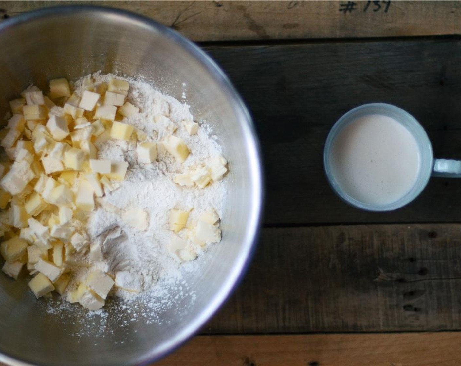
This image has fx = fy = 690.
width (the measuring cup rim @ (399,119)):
8.0 cm
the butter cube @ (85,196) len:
2.0 cm
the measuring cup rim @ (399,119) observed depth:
50.4 cm
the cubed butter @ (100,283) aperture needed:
1.5 cm
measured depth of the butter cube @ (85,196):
46.8 cm
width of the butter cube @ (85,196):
1.2 cm
